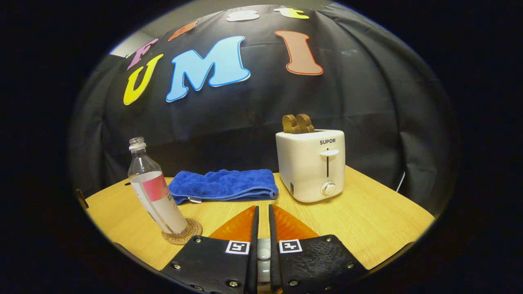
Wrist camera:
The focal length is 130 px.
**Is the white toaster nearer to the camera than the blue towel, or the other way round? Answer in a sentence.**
Between the blue towel and the white toaster, the one closer to the camera is the white toaster.

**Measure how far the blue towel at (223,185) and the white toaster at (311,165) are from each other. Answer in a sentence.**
From the blue towel at (223,185) to the white toaster at (311,165) it is 22.1 centimetres.

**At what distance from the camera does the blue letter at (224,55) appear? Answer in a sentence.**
In this image, the depth of the blue letter at (224,55) is roughly 35.5 centimetres.

